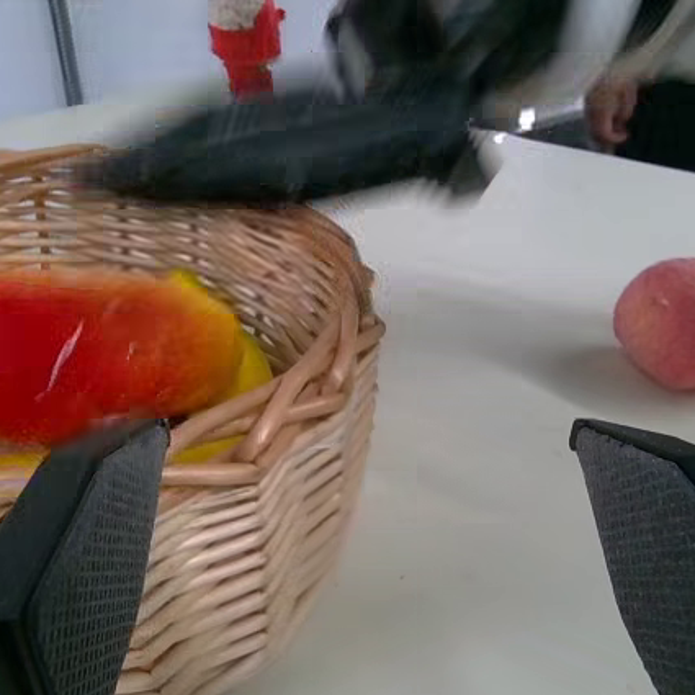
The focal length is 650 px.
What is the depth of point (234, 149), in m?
0.118
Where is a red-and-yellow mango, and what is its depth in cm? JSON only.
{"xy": [67, 350], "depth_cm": 17.5}
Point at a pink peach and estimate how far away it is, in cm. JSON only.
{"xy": [682, 322], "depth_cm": 29.4}
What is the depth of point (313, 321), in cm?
23.3
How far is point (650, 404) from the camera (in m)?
0.300
